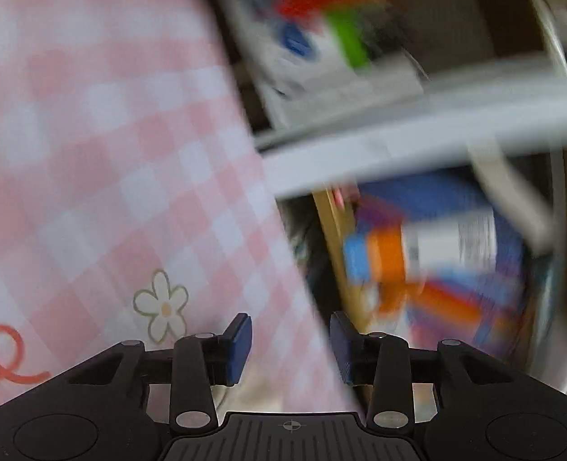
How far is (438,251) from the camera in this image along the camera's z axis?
0.286m

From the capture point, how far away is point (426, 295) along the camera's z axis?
0.384m

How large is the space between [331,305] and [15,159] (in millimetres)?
338

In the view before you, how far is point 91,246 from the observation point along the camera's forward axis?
0.136 meters

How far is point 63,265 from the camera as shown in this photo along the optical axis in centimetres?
12.0

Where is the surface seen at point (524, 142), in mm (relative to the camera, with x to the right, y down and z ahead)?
(192, -72, 213)

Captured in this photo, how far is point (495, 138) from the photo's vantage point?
221 mm

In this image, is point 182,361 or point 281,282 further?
point 281,282

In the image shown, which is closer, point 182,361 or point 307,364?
point 182,361

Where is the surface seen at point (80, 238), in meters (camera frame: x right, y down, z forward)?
(-0.091, 0.003, 0.131)

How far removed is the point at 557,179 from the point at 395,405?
380 millimetres

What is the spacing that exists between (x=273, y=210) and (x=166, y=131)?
0.460 ft

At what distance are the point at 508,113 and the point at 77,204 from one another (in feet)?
0.940

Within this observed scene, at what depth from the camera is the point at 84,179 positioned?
0.138 m

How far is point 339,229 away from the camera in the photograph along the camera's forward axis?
319 mm

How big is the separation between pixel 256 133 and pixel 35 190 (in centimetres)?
22.7

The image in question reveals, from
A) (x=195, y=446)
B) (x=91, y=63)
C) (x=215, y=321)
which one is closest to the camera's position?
(x=195, y=446)

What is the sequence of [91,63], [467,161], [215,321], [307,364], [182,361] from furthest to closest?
[307,364], [467,161], [215,321], [91,63], [182,361]

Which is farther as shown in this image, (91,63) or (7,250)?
(91,63)

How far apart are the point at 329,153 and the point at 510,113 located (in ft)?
0.503

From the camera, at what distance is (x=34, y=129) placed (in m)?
0.113

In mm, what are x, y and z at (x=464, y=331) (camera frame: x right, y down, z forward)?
(240, 134, 390)

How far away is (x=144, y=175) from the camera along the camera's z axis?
0.176 m
